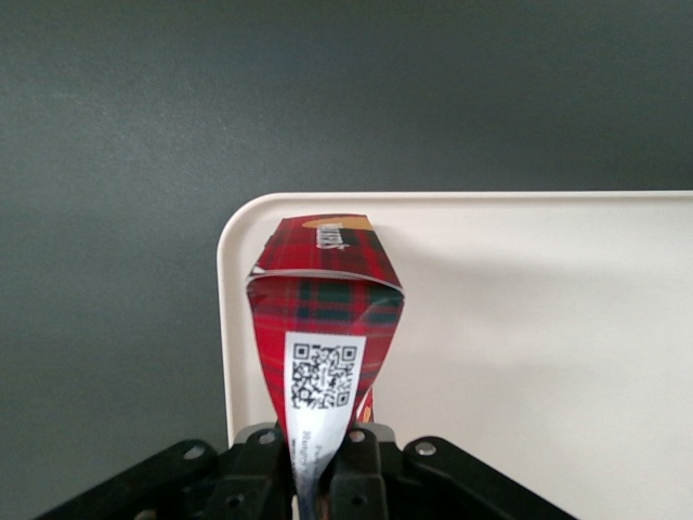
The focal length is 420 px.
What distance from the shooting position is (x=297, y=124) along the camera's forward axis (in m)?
0.221

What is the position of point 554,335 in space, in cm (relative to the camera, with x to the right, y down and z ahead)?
(12.3, 4.2, 25.0)

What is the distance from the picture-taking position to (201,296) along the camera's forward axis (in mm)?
229

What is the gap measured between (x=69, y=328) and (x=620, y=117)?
1.070ft

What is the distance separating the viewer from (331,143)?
223 millimetres

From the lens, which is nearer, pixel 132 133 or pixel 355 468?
pixel 355 468

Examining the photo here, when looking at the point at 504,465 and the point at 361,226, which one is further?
the point at 504,465

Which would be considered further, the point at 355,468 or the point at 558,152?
the point at 558,152

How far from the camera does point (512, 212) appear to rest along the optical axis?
237mm

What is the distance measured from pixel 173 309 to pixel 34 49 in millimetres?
144

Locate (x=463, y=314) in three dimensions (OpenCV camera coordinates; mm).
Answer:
(66, 28, 243)

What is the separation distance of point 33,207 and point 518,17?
27.4 cm

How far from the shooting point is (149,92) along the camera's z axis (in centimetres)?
21.2

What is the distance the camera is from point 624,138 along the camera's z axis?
23.7 cm

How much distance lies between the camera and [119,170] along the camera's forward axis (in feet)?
0.709

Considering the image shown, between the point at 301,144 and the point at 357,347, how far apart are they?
5.60 inches

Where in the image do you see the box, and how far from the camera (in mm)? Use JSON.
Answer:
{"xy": [326, 326], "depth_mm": 111}

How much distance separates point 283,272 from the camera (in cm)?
11.7
